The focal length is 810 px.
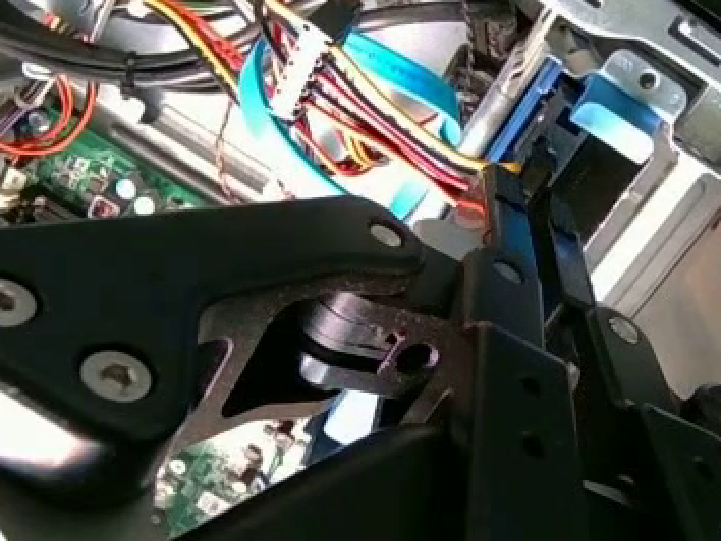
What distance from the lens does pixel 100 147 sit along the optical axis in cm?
33.6

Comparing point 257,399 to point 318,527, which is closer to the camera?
point 318,527

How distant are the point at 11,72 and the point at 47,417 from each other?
0.870 feet

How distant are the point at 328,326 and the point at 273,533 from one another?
0.04 meters

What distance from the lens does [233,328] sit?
9.5 centimetres

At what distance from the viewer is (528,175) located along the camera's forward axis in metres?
0.17

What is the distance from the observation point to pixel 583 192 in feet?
0.54

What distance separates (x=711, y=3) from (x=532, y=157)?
0.05m

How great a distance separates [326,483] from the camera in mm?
79

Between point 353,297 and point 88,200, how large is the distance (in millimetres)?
260

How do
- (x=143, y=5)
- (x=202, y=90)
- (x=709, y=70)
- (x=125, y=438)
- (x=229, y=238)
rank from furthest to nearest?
1. (x=202, y=90)
2. (x=143, y=5)
3. (x=709, y=70)
4. (x=229, y=238)
5. (x=125, y=438)

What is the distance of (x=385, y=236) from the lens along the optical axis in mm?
115

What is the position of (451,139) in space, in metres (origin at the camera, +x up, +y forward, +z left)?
(0.035, 0.216, -0.025)

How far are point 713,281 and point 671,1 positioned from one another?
154mm

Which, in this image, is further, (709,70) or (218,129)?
(218,129)

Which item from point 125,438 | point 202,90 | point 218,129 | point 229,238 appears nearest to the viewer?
point 125,438

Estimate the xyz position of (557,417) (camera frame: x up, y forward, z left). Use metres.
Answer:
(-0.017, 0.089, -0.022)

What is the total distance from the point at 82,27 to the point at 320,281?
208 millimetres

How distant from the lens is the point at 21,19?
0.849 ft

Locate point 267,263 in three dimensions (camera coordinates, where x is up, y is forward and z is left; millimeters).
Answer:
(1, 97, 11)

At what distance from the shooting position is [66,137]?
1.040 feet

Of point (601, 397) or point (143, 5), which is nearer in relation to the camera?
point (601, 397)

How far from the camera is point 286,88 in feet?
0.54
